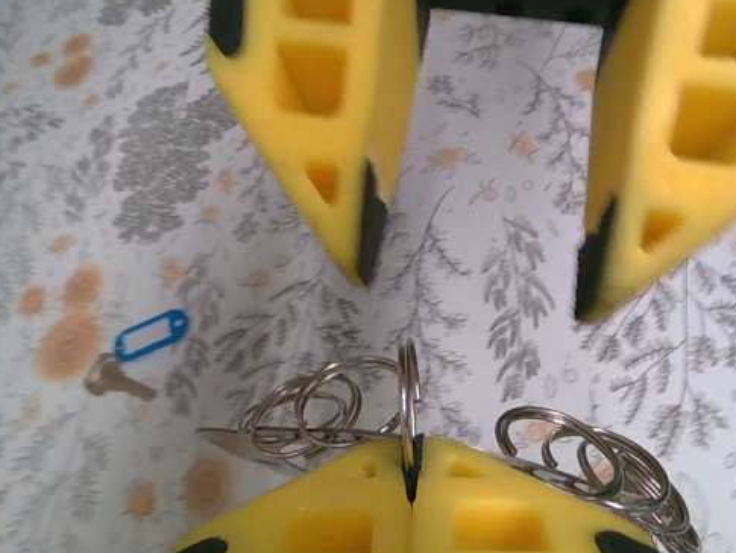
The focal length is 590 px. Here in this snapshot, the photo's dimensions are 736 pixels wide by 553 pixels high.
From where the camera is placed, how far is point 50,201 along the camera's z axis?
458mm

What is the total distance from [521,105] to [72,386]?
1.080ft

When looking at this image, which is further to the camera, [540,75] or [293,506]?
[540,75]

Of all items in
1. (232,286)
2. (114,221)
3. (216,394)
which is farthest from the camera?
(114,221)

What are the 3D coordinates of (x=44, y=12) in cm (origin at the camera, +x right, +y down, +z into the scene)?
(-32.9, -26.8, 60.4)

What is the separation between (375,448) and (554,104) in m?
0.33

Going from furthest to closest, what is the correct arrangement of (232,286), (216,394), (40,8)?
(40,8) → (232,286) → (216,394)

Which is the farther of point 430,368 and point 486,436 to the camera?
point 430,368

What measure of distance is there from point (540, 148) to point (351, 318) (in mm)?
154

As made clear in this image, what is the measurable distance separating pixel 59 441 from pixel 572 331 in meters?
0.29

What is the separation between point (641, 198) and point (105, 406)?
347 mm

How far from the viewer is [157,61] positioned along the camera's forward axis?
0.51 m

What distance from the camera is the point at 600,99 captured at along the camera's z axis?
0.369 feet

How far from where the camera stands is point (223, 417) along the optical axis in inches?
12.96

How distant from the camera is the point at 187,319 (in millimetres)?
368

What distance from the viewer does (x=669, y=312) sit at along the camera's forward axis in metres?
0.28

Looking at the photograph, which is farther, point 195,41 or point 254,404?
point 195,41

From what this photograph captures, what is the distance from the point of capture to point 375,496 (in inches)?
2.92

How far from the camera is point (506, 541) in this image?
7.4cm

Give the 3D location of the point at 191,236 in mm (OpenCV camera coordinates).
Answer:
(-117, -27, 399)

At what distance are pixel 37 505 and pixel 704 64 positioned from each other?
0.38 meters

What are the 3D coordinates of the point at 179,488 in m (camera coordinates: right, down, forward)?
(-0.098, 0.110, 0.317)

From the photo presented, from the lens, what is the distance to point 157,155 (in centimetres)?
44.9
